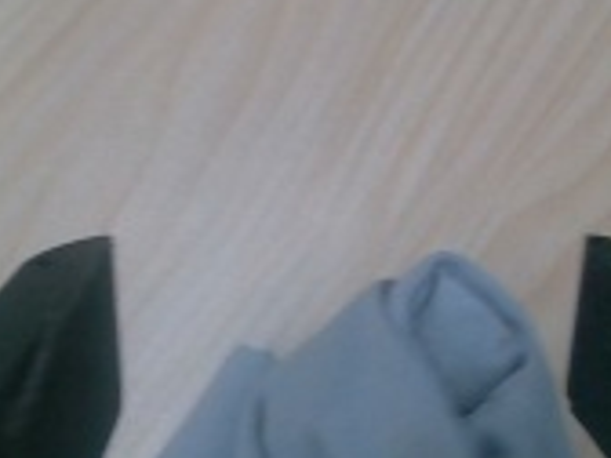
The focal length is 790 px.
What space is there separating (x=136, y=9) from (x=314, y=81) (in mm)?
59

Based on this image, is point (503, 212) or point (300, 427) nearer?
point (300, 427)

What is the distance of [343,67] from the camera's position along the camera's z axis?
9.20 inches

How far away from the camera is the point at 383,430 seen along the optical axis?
7.09 inches

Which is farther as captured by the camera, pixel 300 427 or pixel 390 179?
pixel 390 179

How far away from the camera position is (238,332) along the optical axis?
0.662 ft

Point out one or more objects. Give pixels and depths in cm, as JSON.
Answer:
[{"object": "cloth", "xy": [409, 445], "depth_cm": 17.9}]

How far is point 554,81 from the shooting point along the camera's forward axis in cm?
23.7

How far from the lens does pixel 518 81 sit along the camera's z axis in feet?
0.773

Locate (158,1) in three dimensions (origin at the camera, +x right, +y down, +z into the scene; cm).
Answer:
(-4.5, -6.9, 23.9)

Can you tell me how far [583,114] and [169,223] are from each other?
12.3cm

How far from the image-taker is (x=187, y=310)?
0.203m

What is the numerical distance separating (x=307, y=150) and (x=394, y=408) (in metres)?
0.078

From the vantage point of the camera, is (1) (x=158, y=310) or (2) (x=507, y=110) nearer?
(1) (x=158, y=310)

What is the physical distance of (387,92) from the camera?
0.232 m

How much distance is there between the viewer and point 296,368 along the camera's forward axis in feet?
0.625

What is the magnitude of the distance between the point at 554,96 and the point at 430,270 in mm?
71

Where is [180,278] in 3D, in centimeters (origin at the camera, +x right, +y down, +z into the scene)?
(-3.3, 1.3, 20.6)
